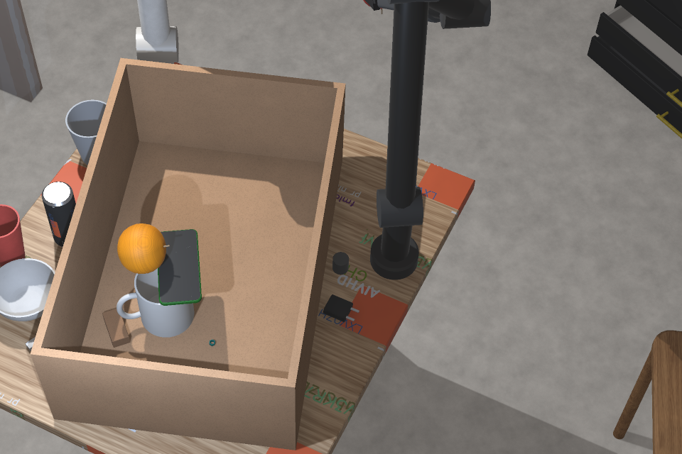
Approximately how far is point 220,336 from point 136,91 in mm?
477

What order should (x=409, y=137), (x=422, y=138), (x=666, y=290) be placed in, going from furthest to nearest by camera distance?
(x=422, y=138), (x=666, y=290), (x=409, y=137)

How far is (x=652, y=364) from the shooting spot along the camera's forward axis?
105.08 inches

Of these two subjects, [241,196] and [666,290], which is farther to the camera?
[666,290]

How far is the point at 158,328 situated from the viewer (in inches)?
84.55

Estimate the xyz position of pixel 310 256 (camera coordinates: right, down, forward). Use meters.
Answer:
(-0.049, 0.047, 2.014)

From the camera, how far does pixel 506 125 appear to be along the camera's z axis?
3.60m

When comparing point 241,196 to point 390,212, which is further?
point 241,196

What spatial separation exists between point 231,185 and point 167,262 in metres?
0.29

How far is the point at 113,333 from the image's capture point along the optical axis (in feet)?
7.05

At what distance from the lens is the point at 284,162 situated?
7.846 feet

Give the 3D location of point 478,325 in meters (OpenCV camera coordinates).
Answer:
(0.349, 0.251, 3.227)

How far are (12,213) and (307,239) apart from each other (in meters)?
0.52

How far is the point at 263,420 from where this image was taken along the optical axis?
1986 mm

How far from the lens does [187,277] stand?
2106mm

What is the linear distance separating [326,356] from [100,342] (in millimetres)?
385

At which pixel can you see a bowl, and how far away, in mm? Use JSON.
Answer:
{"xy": [24, 289], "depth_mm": 2218}

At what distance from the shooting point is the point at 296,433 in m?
2.04

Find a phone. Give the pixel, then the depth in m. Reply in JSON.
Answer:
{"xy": [180, 269], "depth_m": 2.114}
